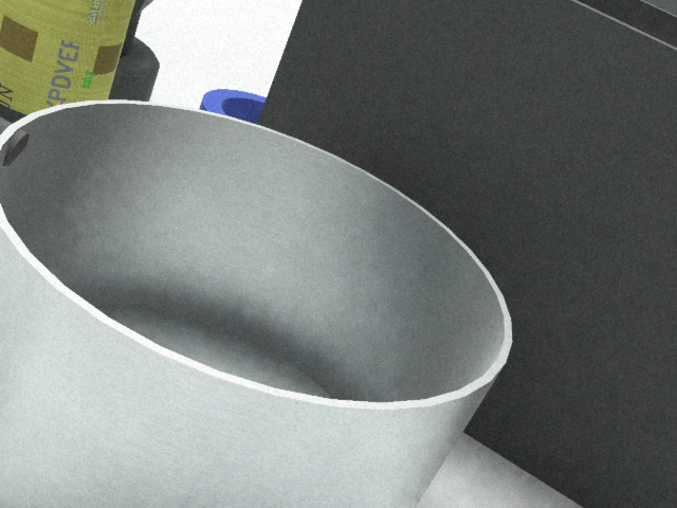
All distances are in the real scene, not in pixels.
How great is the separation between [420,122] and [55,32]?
0.211 m

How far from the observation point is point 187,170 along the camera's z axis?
1.352 ft

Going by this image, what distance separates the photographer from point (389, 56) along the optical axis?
1.404 feet

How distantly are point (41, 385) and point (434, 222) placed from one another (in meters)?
0.196

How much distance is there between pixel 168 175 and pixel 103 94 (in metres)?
0.144

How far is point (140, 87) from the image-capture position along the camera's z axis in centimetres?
65.4

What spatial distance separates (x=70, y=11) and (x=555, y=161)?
272mm

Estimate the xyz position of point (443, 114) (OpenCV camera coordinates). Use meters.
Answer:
(0.051, -0.068, 0.425)

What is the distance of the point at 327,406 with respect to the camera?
0.806 ft

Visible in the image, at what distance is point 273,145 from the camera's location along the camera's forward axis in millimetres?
414

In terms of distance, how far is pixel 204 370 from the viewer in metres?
0.238

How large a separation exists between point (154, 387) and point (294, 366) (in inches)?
8.47

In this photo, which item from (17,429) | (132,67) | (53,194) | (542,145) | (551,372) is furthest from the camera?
(132,67)

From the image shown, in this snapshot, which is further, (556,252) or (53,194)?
(556,252)

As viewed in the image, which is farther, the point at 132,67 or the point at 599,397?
the point at 132,67

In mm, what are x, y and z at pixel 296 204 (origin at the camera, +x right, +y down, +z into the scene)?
(-20, -24, 426)

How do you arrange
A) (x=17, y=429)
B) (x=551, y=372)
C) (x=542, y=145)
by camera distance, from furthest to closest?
(x=551, y=372)
(x=542, y=145)
(x=17, y=429)

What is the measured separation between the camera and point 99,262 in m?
0.416

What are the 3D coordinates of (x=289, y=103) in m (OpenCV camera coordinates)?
(-0.026, -0.079, 0.458)

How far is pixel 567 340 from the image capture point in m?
0.430

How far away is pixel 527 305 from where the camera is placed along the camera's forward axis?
1.424 feet

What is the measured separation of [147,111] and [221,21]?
62.7 centimetres
